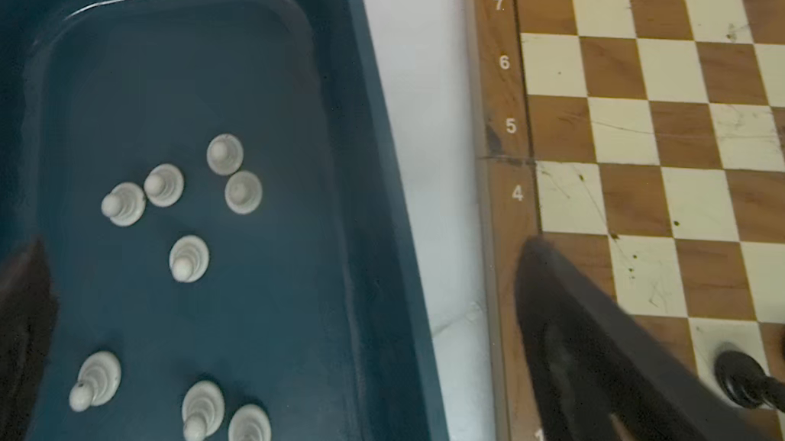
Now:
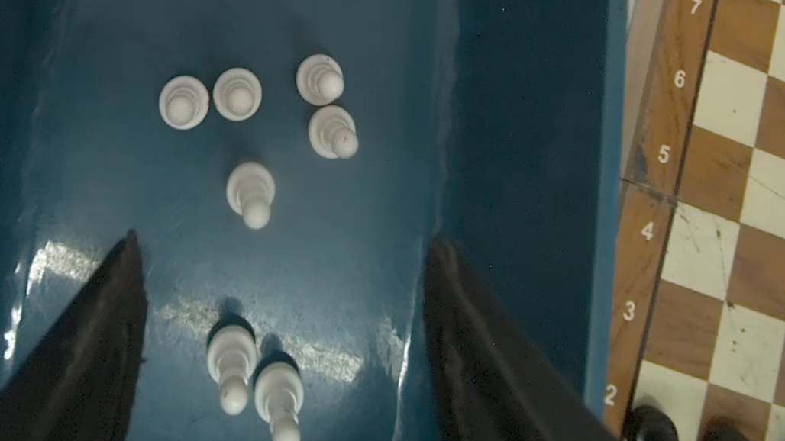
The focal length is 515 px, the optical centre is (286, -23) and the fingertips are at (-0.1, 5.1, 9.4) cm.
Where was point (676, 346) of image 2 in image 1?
[581, 288]
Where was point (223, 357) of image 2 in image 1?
[192, 405]
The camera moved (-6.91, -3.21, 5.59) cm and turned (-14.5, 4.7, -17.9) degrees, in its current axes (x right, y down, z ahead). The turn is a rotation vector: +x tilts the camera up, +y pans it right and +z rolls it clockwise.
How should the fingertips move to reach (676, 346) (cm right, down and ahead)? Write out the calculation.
Same point in image 1: (581, 288)
Lens distortion: small
Without the rotation = (581, 288) rotated by (14.5, -4.7, 17.9) degrees = (423, 181)
Parallax in x = 423 - 676 = -253 px
Pixels from centre = 423 - 286 = 137 px
Depth = (focal length * move right - pixels from centre * move ahead) / parallax = (515 * (-6.91) - 137 * 5.59) / (-253) = (-3558.65 - 765.83) / (-253) = -4324.48 / (-253) = 17.1 cm
Right of the camera ≈ 13.0 cm
Down from the camera ≈ 11.5 cm
From the fingertips = (right, down, depth) - fingertips = (13.0, 11.5, 17.1) - (-0.1, 5.1, 9.4) = (13.1, 6.4, 7.7) cm
Would closing now pinch that exact spot? no
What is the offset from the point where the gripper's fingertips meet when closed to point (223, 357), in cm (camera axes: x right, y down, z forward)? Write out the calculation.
Same point in image 1: (192, 405)
Lens distortion: small
Without the rotation = (192, 405) rotated by (14.5, -4.7, 17.9) degrees = (71, 182)
Parallax in y = 182 - 357 = -175 px
Pixels from centre = 182 - (-23) = 205 px
Depth = (focal length * move down - pixels from centre * move ahead) / parallax = (515 * (-3.21) - 205 * 5.59) / (-175) = (-1653.15 - 1145.95) / (-175) = -2799.1 / (-175) = 16.0 cm
Right of the camera ≈ -2.0 cm
Down from the camera ≈ 11.1 cm
From the fingertips = (right, down, depth) - fingertips = (-2.0, 11.1, 16.0) - (-0.1, 5.1, 9.4) = (-1.9, 6.0, 6.6) cm
Would closing now pinch that exact spot? no
